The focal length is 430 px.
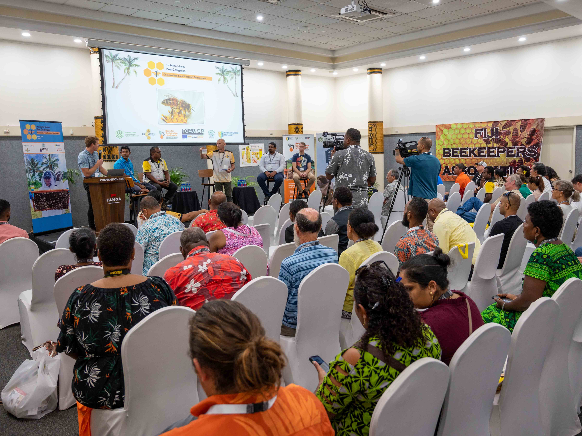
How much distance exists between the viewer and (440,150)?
12646mm

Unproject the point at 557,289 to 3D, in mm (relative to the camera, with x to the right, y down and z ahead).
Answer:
(1476, 395, 2382)

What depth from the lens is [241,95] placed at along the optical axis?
35.5ft

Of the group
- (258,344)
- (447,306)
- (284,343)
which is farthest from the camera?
(284,343)

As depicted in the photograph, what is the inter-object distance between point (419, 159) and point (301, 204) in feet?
8.34

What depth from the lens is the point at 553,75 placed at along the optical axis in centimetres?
1048

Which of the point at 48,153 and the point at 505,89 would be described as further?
the point at 505,89

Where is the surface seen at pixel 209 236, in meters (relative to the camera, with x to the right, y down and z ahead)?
(-0.66, 0.15, 3.51)

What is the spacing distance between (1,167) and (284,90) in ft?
26.4

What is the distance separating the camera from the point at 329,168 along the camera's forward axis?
5548 mm

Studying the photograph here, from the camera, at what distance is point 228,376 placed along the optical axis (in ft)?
3.35

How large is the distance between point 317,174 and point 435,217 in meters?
9.25

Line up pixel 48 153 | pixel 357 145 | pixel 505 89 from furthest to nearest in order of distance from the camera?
pixel 505 89, pixel 48 153, pixel 357 145

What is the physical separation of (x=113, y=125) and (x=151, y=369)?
789 centimetres

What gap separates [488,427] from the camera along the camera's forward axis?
173cm

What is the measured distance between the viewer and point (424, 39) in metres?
11.4

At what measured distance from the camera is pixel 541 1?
7.75m

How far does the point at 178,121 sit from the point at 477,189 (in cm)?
664

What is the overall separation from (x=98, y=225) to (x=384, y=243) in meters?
4.94

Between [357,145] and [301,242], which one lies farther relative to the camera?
[357,145]

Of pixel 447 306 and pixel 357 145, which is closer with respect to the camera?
pixel 447 306

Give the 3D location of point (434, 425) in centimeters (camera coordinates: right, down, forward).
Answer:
(49, 71, 147)

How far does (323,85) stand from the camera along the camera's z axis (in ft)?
48.5
